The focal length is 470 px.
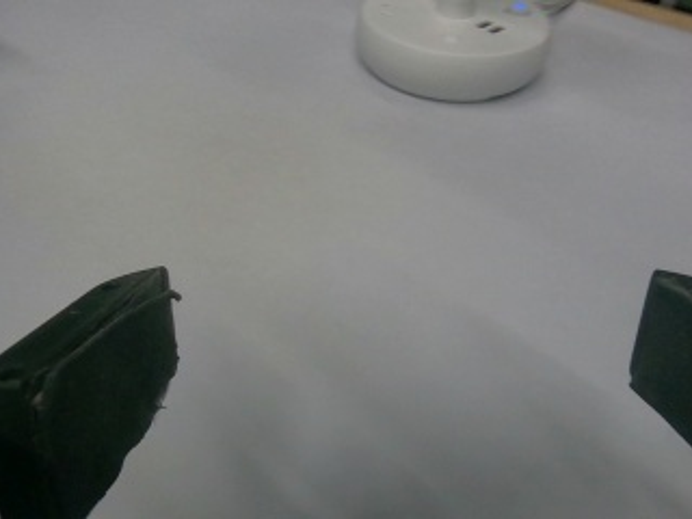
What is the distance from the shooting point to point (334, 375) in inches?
6.16

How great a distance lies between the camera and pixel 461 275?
0.185 metres

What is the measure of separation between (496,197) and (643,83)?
0.534ft

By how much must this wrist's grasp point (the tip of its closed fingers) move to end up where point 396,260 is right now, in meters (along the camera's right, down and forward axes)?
(0.010, -0.006, 0.078)

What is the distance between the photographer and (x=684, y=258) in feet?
0.635

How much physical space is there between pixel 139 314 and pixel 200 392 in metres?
0.086

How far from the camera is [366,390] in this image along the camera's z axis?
15.3 centimetres

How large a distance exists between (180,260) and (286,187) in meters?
0.059

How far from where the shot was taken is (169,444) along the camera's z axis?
0.461 ft

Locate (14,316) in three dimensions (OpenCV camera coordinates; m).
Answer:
(-0.119, 0.020, 0.169)

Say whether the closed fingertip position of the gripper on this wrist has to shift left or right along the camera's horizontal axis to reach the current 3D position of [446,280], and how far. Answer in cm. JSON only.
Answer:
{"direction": "right", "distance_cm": 2.9}

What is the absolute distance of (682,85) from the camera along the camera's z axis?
0.956 ft

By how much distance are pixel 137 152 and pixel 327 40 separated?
0.157m

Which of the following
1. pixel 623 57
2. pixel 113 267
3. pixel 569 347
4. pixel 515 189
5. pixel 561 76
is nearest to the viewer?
pixel 569 347

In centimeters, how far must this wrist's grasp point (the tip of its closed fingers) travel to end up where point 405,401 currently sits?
5.5

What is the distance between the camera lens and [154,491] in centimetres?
13.2

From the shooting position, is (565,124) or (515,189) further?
(565,124)

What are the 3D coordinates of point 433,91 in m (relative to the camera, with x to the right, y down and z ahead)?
(0.049, -0.094, 0.263)

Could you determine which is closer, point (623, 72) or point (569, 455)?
point (569, 455)

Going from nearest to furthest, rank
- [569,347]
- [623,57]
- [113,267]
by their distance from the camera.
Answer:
1. [569,347]
2. [113,267]
3. [623,57]

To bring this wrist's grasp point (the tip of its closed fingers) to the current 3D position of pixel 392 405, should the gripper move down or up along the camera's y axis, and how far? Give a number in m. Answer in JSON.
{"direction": "down", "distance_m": 0.040}

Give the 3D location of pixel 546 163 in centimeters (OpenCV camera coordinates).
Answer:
(10.1, -4.9, 23.5)

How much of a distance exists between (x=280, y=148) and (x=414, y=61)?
9.0 cm

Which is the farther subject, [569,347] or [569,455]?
[569,347]

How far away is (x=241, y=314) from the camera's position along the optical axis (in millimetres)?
172

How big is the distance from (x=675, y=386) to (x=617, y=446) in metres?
0.080

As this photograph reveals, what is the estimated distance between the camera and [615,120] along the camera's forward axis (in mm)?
263
